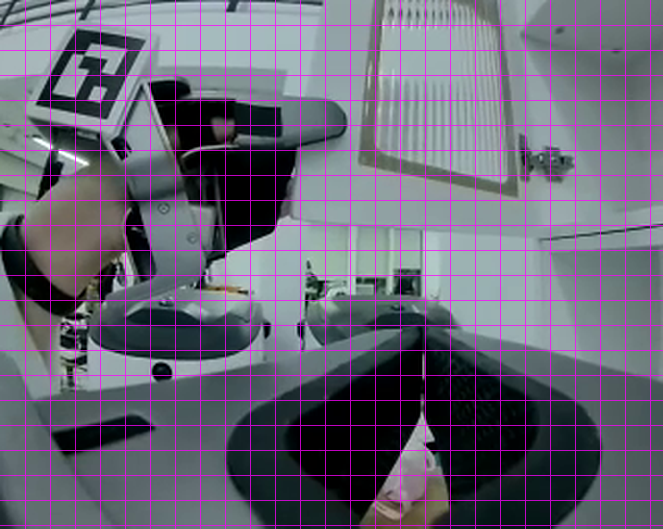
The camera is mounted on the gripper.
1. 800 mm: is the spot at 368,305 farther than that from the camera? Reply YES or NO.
YES
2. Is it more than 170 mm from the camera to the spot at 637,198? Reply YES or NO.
YES
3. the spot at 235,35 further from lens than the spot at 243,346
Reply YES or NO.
YES
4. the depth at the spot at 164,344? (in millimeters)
~838 mm
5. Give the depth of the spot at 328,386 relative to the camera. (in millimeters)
~83 mm
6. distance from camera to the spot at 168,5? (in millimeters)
~1943 mm
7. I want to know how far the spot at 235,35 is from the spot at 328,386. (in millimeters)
~2324 mm
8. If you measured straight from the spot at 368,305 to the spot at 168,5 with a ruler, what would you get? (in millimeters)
~2803 mm
